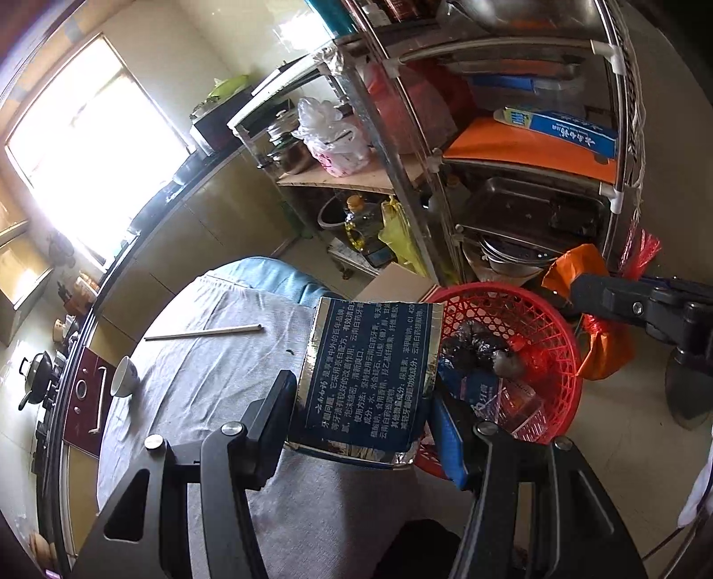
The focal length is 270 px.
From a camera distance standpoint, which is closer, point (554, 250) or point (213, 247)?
point (554, 250)

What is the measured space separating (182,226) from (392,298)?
1322mm

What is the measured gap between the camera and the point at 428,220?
0.570m

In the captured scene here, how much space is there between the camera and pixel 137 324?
49.97 inches

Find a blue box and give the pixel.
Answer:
(561,129)

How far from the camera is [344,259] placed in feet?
3.624

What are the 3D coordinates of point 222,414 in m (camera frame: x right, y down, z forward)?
(-0.184, 0.149, 0.327)

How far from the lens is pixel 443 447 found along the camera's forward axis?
82 millimetres

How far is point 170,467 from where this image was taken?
5.6cm

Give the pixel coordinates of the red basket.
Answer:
(566, 338)

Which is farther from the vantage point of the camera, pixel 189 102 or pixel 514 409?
pixel 189 102

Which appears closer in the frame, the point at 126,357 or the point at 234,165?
the point at 126,357

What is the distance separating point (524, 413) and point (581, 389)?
10.4 centimetres

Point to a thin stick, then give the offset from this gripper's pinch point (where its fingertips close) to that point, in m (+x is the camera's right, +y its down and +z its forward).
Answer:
(203, 333), offset (-0.292, 0.016, 0.338)

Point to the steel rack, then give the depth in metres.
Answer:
[401,177], 0.450 metres

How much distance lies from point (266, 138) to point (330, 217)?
77.1 centimetres

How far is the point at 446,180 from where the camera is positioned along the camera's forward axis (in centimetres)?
73.0

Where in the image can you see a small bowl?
[123, 378]

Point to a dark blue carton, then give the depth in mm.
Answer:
[369, 374], 102 mm

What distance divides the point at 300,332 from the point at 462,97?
62.0 cm

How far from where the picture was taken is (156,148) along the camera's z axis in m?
1.359

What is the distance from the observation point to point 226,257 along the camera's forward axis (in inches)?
57.90

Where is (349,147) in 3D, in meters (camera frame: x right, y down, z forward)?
(-0.014, -0.347, 0.526)
